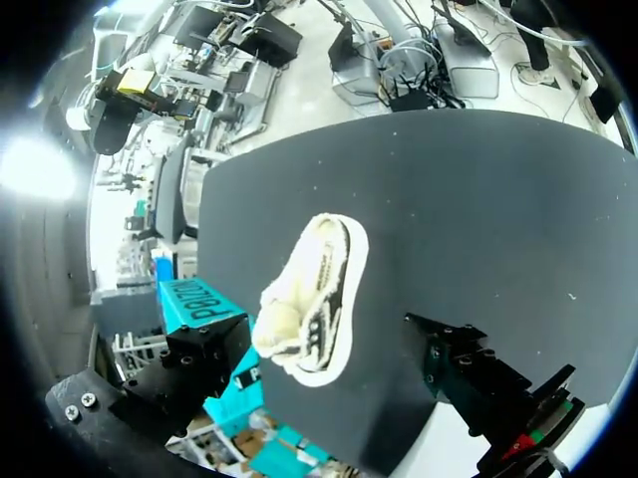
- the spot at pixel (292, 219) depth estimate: 35.0 cm.
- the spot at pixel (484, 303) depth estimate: 17.4 cm.
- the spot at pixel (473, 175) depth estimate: 18.1 cm.
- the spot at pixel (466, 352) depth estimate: 6.0 cm.
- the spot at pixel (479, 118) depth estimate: 16.4 cm.
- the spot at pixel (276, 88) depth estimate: 155.2 cm.
